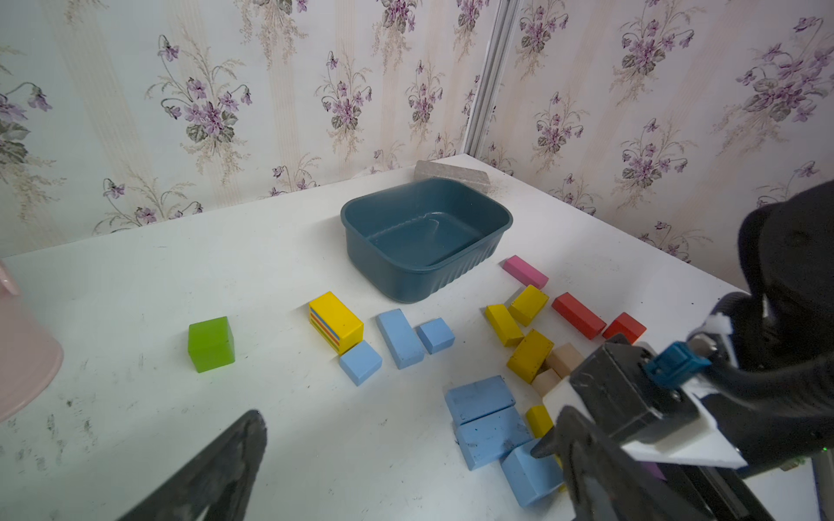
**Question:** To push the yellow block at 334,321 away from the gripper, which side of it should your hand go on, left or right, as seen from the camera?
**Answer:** right

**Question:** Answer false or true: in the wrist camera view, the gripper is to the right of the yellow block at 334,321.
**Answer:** true

